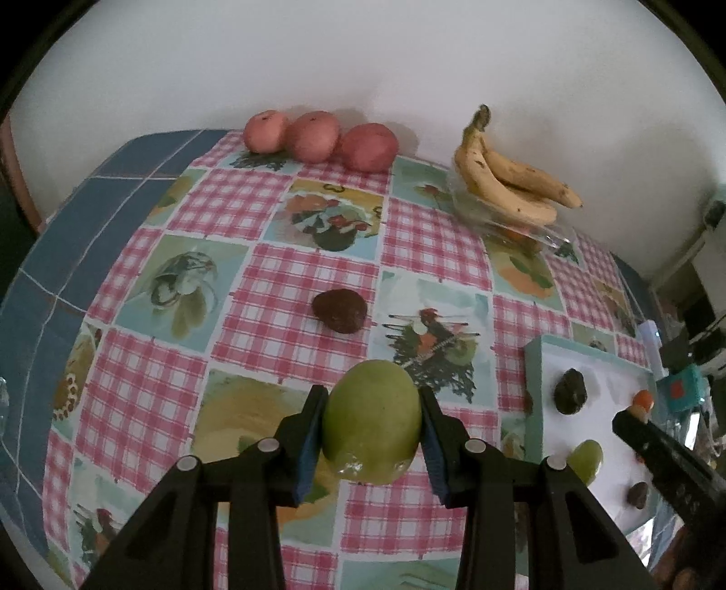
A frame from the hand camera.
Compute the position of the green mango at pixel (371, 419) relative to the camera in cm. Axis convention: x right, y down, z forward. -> 0.1, 3.4, 9.1
